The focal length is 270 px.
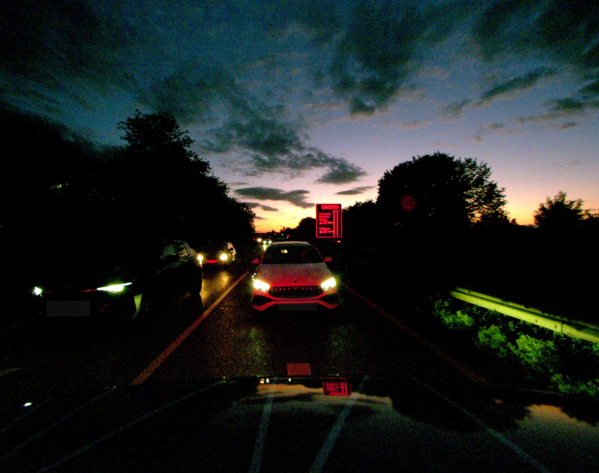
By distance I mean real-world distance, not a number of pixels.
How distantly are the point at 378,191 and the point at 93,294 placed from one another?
141ft

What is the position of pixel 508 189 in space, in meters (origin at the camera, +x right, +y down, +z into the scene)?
(21.26, -4.85, 30.03)

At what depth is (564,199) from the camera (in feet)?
101

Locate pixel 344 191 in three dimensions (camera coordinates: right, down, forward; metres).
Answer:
(4.08, -4.27, 26.38)

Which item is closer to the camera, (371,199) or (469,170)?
(469,170)

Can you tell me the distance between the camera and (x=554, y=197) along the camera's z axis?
3135cm

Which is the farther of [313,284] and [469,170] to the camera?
[469,170]

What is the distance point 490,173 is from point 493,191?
8.31 feet

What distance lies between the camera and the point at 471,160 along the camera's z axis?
31.7 m

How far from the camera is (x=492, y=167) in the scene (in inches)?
1242

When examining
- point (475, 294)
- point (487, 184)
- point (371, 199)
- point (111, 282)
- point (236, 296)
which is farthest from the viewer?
point (371, 199)

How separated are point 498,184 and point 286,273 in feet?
113

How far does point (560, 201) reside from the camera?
31.8 meters

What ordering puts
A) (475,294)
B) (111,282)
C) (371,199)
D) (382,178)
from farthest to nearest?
(371,199)
(382,178)
(475,294)
(111,282)

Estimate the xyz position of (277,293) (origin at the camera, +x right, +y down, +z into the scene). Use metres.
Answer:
(-0.45, 1.05, 4.95)

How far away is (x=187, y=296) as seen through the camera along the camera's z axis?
21.8 feet

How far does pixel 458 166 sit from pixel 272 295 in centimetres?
3482

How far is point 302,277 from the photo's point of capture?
5.54 metres

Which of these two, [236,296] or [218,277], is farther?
[218,277]

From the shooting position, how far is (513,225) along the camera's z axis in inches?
2551

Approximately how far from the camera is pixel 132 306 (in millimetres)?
4155

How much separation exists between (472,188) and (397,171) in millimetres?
11176

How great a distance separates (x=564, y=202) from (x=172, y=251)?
41446mm
